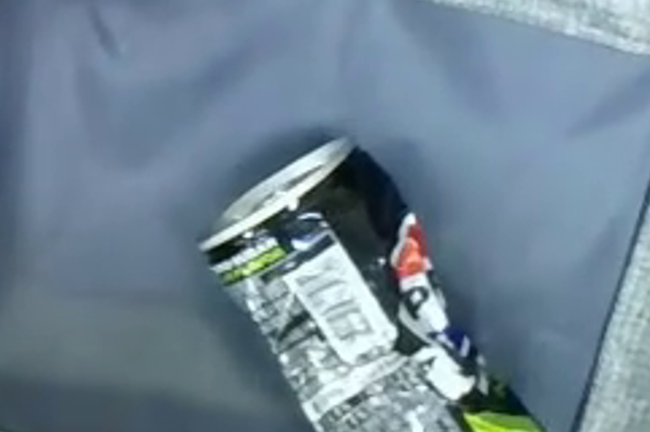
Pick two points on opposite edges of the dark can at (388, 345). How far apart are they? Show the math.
True size ≈ 4.7 cm
Edges: (303, 401), (446, 309)
Apparent size = √((446 - 303)² + (401 - 309)²) = 170 px
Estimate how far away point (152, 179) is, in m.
0.280
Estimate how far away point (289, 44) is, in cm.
27.2
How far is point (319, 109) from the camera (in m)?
0.279
